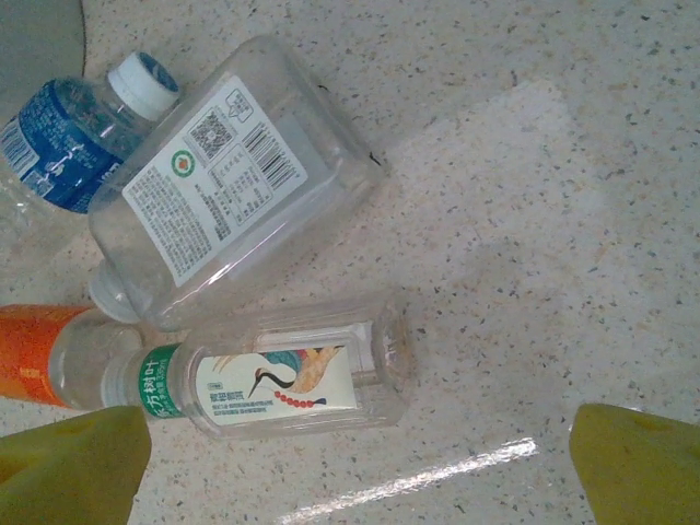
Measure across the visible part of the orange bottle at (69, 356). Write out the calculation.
Real span ~ 5.5 cm
Endpoints: (68, 405), (72, 306)
Apparent span = sqrt((72 - 68)**2 + (405 - 306)**2) = 99 px
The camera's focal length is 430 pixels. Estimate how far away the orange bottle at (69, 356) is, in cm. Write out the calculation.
Depth = focal length * real span / apparent span = 430 * 5.5 / 99 = 23.9 cm
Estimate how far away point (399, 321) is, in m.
0.219
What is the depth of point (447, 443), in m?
0.220
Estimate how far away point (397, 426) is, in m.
0.227
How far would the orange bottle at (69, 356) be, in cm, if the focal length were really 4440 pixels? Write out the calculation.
Depth = focal length * real span / apparent span = 4440 * 5.5 / 99 = 246.7 cm
